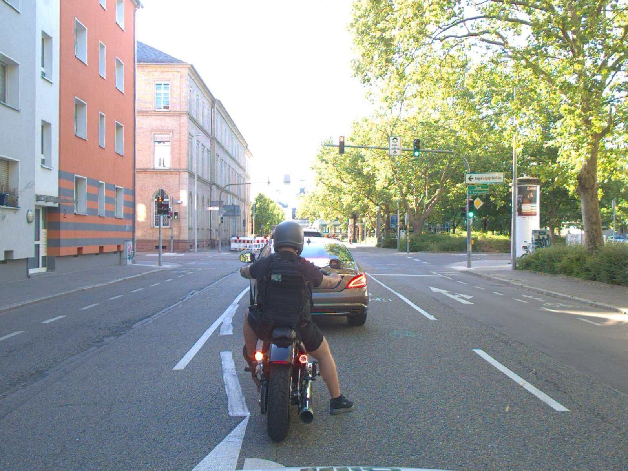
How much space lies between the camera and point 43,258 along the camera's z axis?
2149 cm

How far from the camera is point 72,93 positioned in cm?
2285

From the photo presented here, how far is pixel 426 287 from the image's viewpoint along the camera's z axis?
60.5 feet

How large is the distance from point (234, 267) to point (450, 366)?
21726mm

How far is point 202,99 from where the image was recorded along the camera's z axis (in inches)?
2163

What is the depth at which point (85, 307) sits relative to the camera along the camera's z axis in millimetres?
13540

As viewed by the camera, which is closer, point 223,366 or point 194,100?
point 223,366

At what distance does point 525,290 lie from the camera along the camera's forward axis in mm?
18887

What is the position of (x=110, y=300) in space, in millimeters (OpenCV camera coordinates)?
(-4830, 1470, 15070)

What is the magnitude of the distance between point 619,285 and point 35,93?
18.3 m

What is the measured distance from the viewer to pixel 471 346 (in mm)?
8865

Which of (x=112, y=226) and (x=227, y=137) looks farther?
(x=227, y=137)

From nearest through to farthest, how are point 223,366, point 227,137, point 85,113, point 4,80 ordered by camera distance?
1. point 223,366
2. point 4,80
3. point 85,113
4. point 227,137

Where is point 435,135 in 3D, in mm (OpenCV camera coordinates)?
(9423, -7360, 48882)

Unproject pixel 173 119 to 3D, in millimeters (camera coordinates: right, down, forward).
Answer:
(-10656, -8430, 48168)

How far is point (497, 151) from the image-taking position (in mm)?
50996

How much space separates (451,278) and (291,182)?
30117 millimetres

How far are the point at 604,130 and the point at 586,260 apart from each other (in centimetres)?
435

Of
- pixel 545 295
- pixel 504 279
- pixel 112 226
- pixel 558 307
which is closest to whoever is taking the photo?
pixel 558 307

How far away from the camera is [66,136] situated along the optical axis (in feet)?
73.5

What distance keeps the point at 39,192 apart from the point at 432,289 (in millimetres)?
12625

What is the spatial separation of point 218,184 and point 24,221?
44581mm

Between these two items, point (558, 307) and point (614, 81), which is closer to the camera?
point (558, 307)
